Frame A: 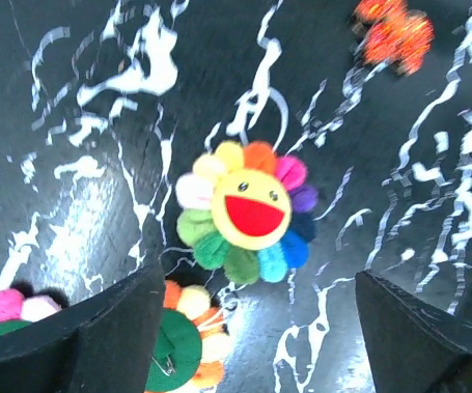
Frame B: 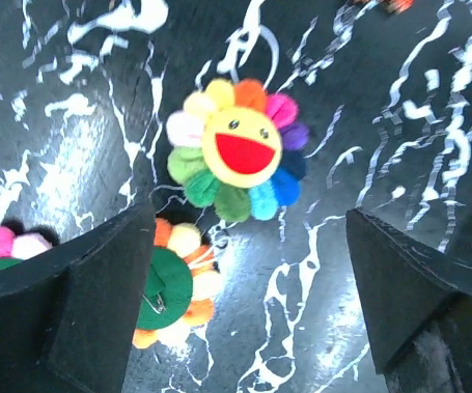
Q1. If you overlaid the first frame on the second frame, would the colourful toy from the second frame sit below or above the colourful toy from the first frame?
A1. above

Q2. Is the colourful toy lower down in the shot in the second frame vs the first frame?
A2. no

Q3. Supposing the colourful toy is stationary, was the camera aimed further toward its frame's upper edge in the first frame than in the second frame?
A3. yes

